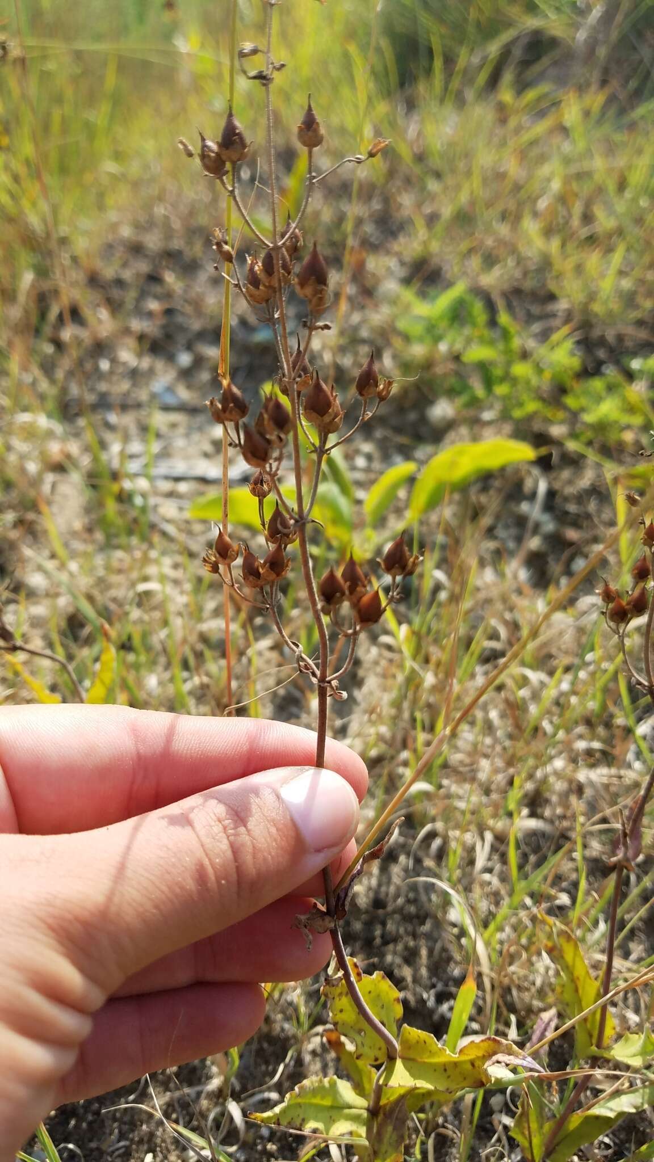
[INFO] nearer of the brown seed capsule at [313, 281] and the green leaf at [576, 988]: the brown seed capsule
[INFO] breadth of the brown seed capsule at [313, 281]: 0.5 cm
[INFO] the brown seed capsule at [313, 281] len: 1.2 cm
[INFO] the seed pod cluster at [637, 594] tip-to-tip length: 2.1 cm
